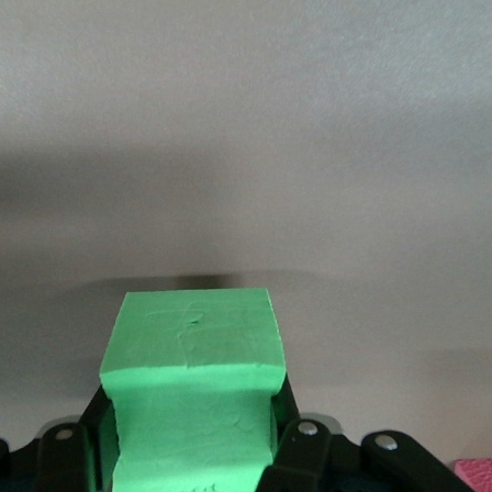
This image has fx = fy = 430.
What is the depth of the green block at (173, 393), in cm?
13.7
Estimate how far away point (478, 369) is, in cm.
23.1
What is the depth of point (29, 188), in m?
0.21
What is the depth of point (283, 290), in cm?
22.0
